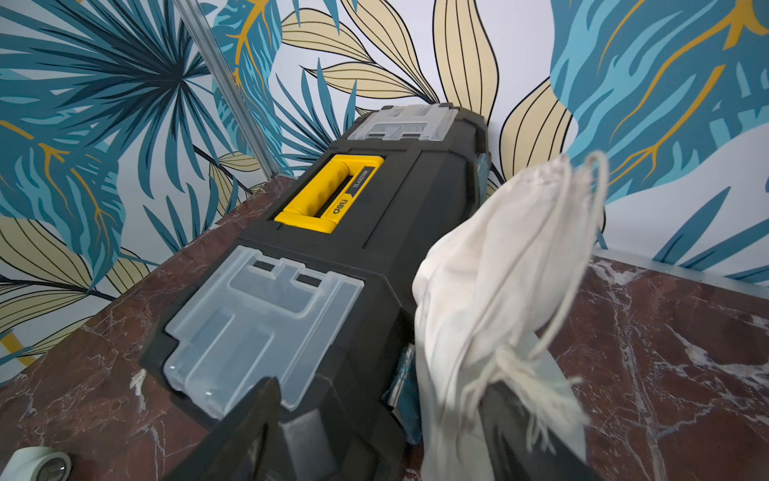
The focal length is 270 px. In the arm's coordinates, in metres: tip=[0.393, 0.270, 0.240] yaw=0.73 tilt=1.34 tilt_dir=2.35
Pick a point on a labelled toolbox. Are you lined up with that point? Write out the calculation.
Labelled toolbox: at (297, 311)
Spot straight below the gripper: (397, 433)
Gap right in the image ≈ -0.064 m
Gap up in the image ≈ 0.068 m
Image right, in the arm's axes = (cos(yaw), sin(yaw)) = (cos(0.73), sin(0.73)) = (0.745, 0.667)
Image up, in the arm's axes = (-sin(yaw), cos(yaw)) = (-0.667, 0.745)
Move = gap right · image right + gap up · image up = -0.064 · (0.745, 0.667) + 0.068 · (-0.667, 0.745) = (-0.093, 0.008) m
New position = tip + move = (0.393, 0.270) + (-0.093, 0.008) = (0.300, 0.278) m
Distance to move = √((-0.093)² + 0.008²) = 0.093 m
Lined up (within 0.02 m)? 0.093 ≥ 0.02, so no
